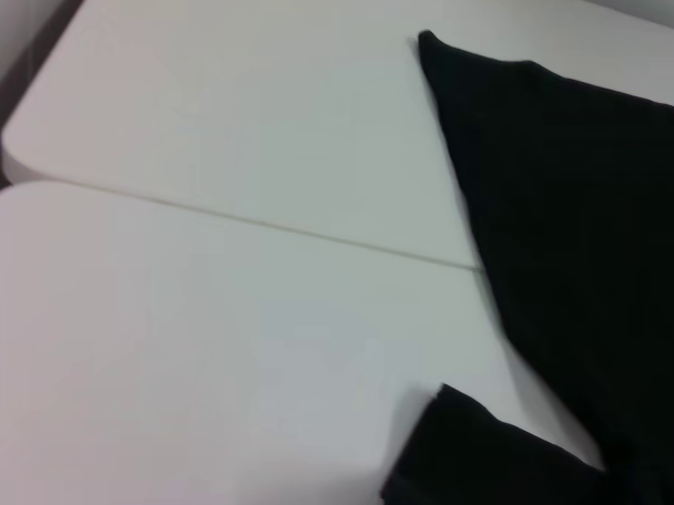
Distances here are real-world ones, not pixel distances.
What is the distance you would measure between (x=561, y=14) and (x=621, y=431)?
1.914 feet

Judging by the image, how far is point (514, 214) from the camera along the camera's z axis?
41.4 centimetres

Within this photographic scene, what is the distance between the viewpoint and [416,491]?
256 millimetres

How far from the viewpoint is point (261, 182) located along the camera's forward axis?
37.0cm

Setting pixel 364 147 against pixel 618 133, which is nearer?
pixel 364 147

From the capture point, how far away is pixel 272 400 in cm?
26.6

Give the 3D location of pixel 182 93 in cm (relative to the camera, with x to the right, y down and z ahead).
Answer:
(-9.5, -9.8, 41.5)

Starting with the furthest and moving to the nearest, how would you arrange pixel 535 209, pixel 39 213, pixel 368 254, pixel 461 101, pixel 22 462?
pixel 461 101
pixel 535 209
pixel 368 254
pixel 39 213
pixel 22 462

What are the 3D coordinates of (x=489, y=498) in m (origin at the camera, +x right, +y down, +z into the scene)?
(0.059, 0.095, 0.264)

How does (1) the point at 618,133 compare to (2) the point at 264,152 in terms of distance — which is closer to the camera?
(2) the point at 264,152

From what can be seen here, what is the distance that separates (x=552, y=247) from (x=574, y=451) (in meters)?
0.139

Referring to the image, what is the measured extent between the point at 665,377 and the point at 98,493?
0.264 m

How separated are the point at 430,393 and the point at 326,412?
5.1 cm

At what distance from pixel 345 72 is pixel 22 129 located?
239 mm

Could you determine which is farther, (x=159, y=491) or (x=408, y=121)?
(x=408, y=121)

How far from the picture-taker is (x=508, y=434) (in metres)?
0.286

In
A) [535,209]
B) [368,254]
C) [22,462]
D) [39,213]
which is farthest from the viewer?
[535,209]

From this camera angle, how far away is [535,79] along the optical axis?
22.95 inches

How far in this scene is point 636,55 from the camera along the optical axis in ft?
2.382

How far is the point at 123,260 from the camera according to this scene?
29.8 cm

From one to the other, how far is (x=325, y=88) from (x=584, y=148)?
0.650 feet

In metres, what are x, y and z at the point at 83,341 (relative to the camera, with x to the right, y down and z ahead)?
(-0.098, 0.034, 0.260)

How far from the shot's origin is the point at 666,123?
588mm
